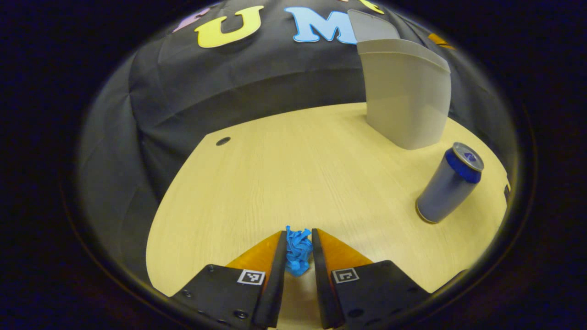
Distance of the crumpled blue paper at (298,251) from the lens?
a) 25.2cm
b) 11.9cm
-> b
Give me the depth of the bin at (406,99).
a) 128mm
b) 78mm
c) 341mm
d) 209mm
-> d
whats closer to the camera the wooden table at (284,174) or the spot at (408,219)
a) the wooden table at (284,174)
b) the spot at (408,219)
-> b
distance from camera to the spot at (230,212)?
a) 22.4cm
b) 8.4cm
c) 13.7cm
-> a
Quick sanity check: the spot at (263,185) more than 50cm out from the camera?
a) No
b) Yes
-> a
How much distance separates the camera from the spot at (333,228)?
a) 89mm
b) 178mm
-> b
